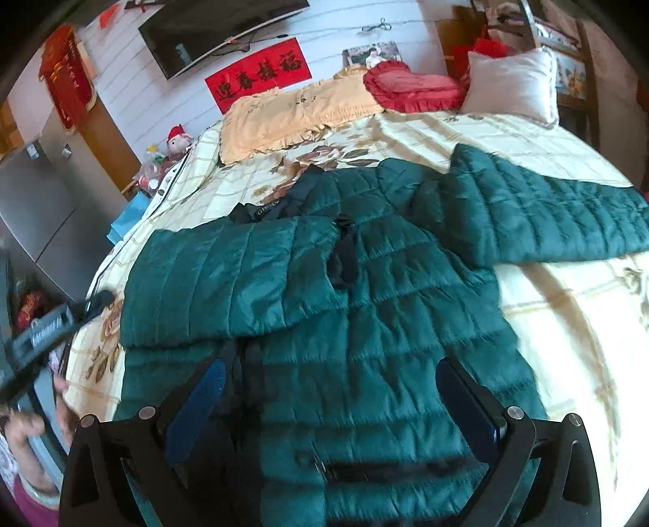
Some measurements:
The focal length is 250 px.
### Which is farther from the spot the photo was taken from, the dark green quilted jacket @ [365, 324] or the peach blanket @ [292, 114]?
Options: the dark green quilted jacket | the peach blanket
the peach blanket

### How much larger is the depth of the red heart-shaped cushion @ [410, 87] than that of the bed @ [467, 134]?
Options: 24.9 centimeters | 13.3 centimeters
24.9 centimeters

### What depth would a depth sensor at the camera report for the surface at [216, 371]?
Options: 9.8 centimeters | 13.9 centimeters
9.8 centimeters

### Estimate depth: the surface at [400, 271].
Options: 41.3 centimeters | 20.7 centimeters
20.7 centimeters

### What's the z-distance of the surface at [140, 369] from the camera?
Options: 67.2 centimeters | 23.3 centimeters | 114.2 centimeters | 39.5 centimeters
23.3 centimeters

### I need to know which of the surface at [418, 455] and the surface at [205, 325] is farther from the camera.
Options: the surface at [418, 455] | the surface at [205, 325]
the surface at [205, 325]

